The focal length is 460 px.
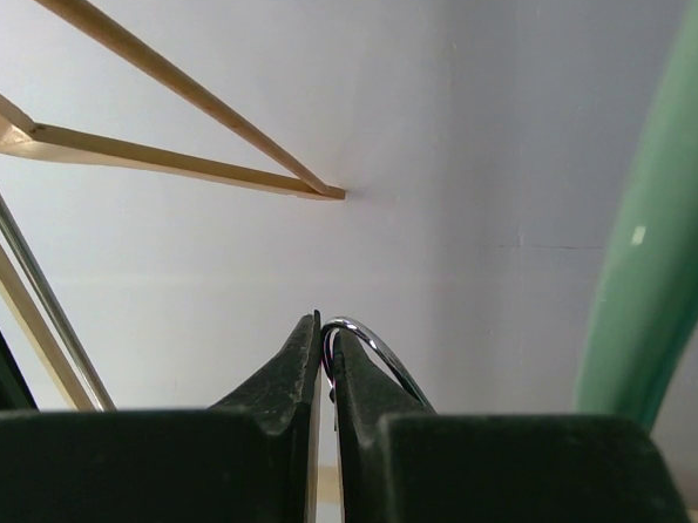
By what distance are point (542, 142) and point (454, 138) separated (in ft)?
0.219

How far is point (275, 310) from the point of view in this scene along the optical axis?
1.684 ft

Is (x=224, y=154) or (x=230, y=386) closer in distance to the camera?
(x=224, y=154)

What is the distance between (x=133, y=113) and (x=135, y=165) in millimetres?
195

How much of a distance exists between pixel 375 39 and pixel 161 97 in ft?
0.706

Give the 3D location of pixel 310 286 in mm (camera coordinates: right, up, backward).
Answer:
(-41, -27, -487)

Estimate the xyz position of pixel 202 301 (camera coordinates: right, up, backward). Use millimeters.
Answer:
(-173, -48, -538)

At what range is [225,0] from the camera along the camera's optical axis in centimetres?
38.4

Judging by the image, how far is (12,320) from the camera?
2.099 feet

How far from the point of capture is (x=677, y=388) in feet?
1.347

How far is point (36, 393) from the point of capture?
0.698 m

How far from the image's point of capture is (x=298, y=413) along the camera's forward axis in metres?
0.070

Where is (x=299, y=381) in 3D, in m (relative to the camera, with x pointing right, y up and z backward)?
(-0.010, -0.023, -0.089)

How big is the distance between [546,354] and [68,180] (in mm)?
543

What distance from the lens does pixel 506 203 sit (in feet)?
1.276

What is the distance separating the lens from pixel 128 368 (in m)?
0.639

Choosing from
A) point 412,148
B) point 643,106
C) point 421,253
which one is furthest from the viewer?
point 421,253

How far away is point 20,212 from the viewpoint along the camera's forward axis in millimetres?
561

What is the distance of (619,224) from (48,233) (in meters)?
0.623

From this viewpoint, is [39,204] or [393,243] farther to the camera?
[39,204]

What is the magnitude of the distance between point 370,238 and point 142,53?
0.293 metres

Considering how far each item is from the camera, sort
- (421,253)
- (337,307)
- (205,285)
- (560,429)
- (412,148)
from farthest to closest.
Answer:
(205,285) → (337,307) → (421,253) → (412,148) → (560,429)

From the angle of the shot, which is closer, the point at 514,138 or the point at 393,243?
the point at 514,138
